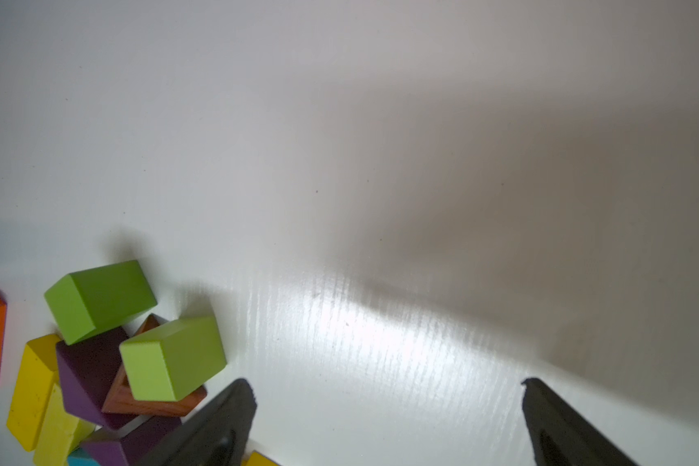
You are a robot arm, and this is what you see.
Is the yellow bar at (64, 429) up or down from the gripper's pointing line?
down
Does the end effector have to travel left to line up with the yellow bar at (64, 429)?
yes
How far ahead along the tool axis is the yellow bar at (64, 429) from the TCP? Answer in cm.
5.3 centimetres
